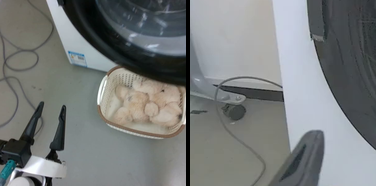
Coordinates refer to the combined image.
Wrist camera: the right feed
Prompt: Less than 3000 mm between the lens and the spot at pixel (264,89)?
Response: yes

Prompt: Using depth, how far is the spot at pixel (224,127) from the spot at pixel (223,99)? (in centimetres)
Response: 13.0 cm or so.

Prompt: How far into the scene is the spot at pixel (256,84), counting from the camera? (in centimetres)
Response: Somewhere near 121.0 cm.

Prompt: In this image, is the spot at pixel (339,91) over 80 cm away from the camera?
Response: no

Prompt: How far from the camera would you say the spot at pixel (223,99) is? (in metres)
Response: Looks like 1.182 m.

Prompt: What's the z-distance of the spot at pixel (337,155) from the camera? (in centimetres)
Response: The depth is 52.0 cm.

